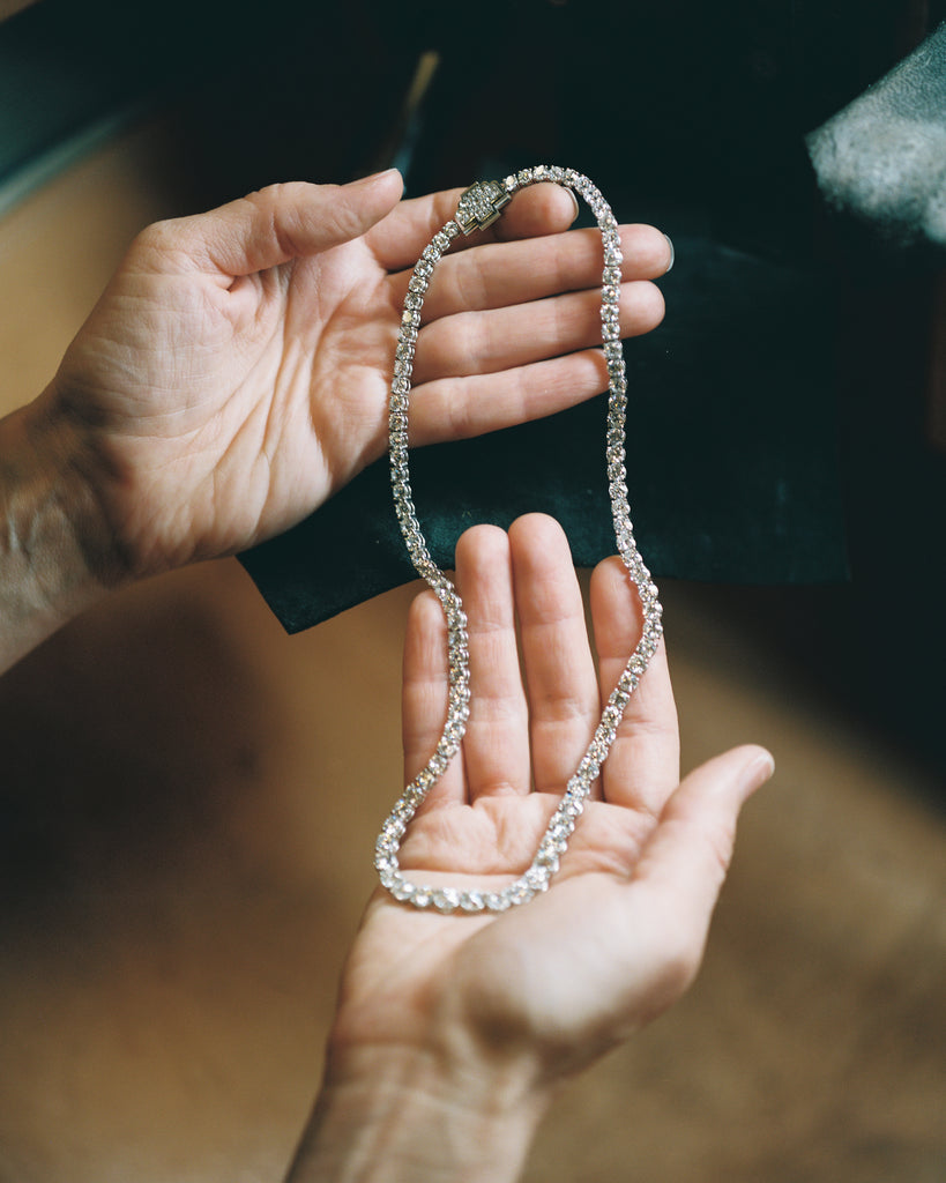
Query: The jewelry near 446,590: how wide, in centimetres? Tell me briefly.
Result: The jewelry near 446,590 is roughly 6.5 centimetres across.
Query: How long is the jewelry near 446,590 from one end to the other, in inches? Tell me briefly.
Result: The longest side of the jewelry near 446,590 is approximately 8.1 inches.
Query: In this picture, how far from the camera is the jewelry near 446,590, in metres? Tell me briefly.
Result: The jewelry near 446,590 appears at a camera distance of 0.361 metres.
